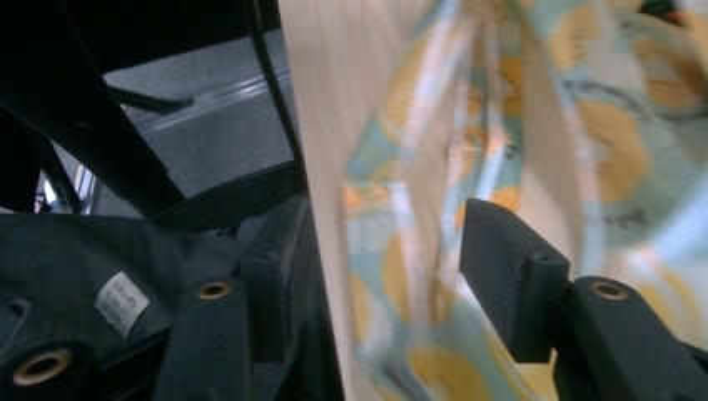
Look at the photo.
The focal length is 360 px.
Taking depth into account, pixel (x=91, y=152) and pixel (x=419, y=72) are 34.1 centimeters apart.
Taking depth into account, pixel (x=134, y=29) and pixel (x=82, y=336) are 129.1 centimeters apart.
Taking depth into account, pixel (x=122, y=47) and pixel (x=570, y=309) are 153.6 centimeters apart.
Pixel (x=91, y=152) sits deeper in the scene than pixel (x=324, y=136), by 14.2 centimeters.
By my estimate, pixel (x=419, y=72) is 23.5 centimeters from the camera.
With pixel (x=82, y=336) set to zero depth, pixel (x=134, y=29) sits at 96.9 centimeters.
